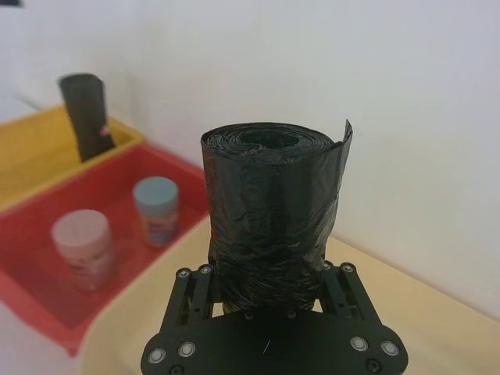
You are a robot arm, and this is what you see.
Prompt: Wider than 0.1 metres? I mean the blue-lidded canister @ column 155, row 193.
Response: no

